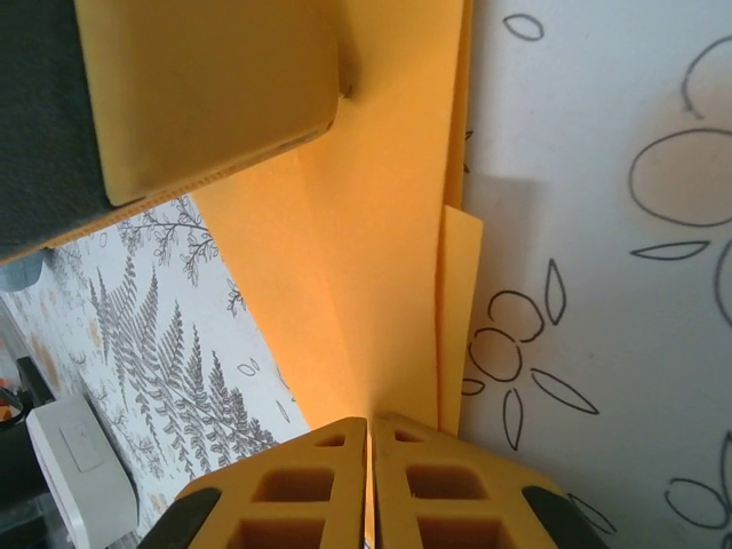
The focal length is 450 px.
Tell me the distance from the viewpoint to the layered paper @ (366, 263).
a. 5.2 centimeters
b. 8.2 centimeters
b.
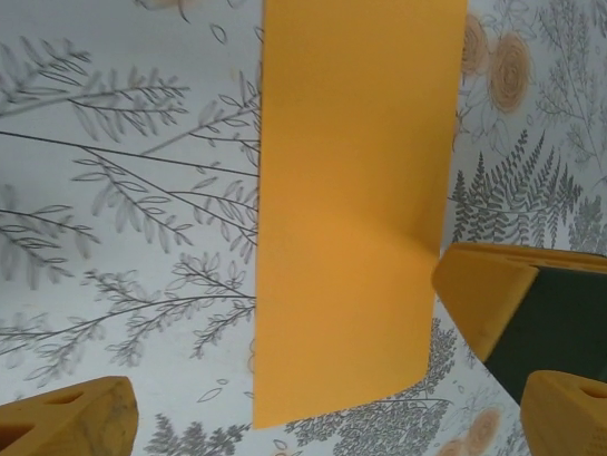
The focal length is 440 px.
Tell me the distance from the viewpoint to the paper @ (352, 187).
a. 6.0 centimeters
b. 10.5 centimeters
c. 18.1 centimeters
c.
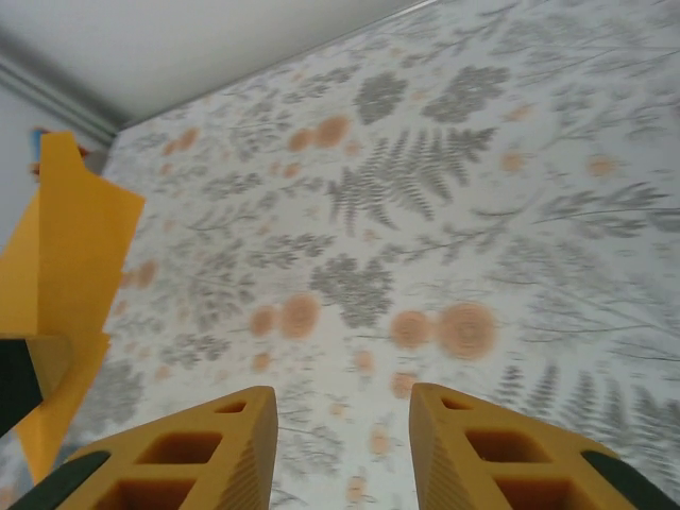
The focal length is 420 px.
Tell me the distance from the viewpoint to the paper @ (74, 244).
a. 43.2 centimeters
b. 26.5 centimeters
c. 16.3 centimeters
d. 10.0 centimeters
b.
